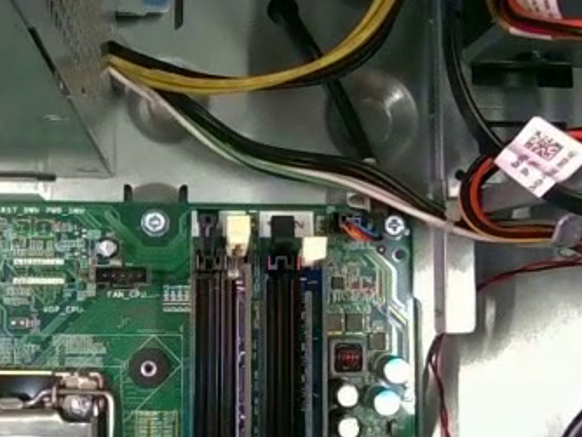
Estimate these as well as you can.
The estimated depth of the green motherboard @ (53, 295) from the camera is twenty centimetres.
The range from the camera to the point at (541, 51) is twenty-three centimetres.
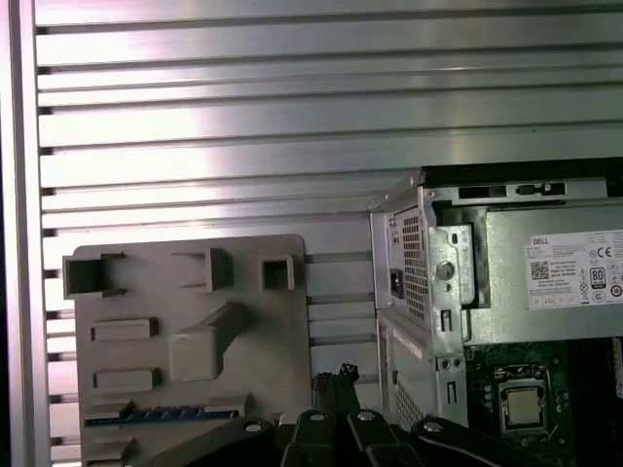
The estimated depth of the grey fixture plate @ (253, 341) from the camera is thirty-six centimetres.
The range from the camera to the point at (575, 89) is thirty-eight centimetres.
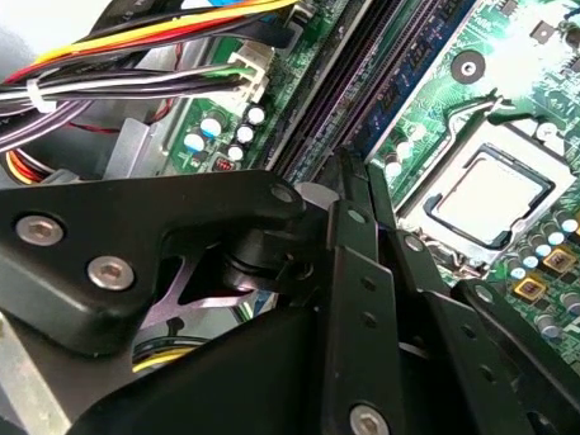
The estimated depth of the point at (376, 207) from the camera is fifteen centimetres.
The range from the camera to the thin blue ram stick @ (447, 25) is seventeen centimetres.
